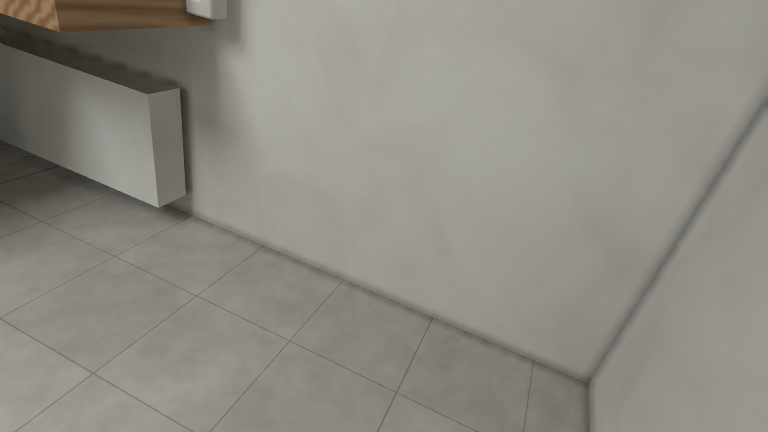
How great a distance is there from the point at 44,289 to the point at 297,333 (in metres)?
0.875

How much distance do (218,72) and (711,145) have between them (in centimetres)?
159.6

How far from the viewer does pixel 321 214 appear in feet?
5.595

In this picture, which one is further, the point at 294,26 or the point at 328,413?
the point at 294,26

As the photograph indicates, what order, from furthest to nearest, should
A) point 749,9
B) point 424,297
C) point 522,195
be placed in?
point 424,297
point 522,195
point 749,9

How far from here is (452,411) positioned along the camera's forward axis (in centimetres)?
134.6

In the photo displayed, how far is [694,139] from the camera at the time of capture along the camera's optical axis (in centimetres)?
112.2

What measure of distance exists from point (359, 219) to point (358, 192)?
0.366 ft

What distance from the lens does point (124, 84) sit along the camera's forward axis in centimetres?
160.4

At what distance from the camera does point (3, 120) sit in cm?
197.0

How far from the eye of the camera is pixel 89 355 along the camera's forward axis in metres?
1.287

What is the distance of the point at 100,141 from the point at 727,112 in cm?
213.8

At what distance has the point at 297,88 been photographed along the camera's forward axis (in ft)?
4.974

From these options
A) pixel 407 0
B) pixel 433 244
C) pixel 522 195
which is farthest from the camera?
pixel 433 244

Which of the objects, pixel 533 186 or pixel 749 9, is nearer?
pixel 749 9

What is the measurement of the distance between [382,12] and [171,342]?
1.227 m

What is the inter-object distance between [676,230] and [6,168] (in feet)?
9.146

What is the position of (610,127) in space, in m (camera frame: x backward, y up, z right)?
(-1.186, 0.244, 0.625)

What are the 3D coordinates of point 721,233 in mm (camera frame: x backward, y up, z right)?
(-1016, -41, 797)

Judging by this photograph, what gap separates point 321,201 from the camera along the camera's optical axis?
1.679 m

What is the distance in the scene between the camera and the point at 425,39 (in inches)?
50.42

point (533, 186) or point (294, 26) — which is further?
point (294, 26)

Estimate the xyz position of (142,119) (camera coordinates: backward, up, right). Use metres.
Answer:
(-1.621, 0.364, -0.911)
